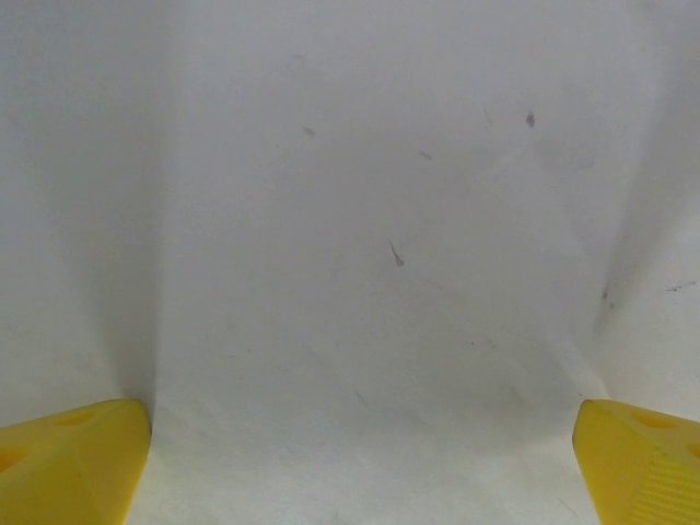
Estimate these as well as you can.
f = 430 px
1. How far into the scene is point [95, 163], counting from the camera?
About 0.081 m.
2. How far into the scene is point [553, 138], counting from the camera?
About 0.086 m.
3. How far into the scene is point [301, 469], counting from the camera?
About 0.098 m.
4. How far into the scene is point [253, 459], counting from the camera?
About 0.097 m.
